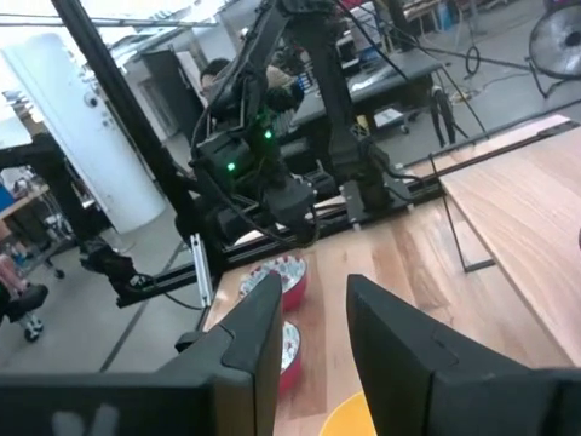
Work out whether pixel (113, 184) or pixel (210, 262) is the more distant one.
For pixel (113, 184) versus pixel (210, 262), the deeper object is pixel (113, 184).
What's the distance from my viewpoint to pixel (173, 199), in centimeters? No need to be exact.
The scene depth at pixel (173, 199) is 78 cm.
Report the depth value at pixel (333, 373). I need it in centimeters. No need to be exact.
Along the camera's viewing axis, pixel (333, 373) is 49 cm out.
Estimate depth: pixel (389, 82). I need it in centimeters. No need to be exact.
From the look of it, pixel (389, 82) is 115 cm from the camera.
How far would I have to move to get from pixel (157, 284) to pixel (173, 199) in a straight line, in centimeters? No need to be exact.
A straight line from pixel (157, 284) to pixel (173, 199) would be 24 cm long.
